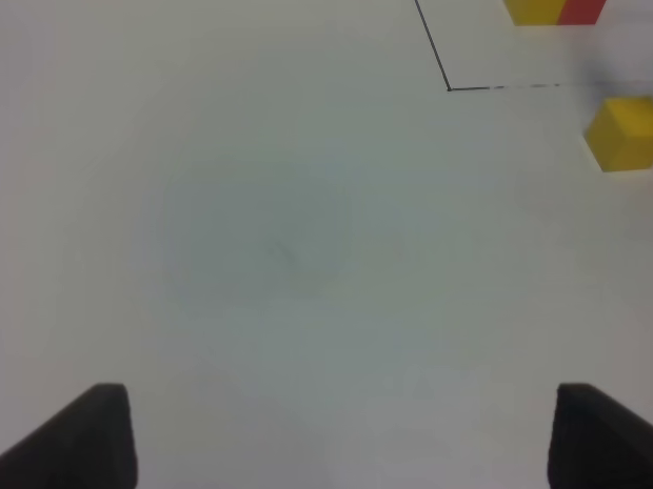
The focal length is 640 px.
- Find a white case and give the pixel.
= White case not found.
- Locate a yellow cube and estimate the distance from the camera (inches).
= (625,133), 18.2 inches
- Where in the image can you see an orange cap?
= Not in this picture.
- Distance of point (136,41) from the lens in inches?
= 22.0
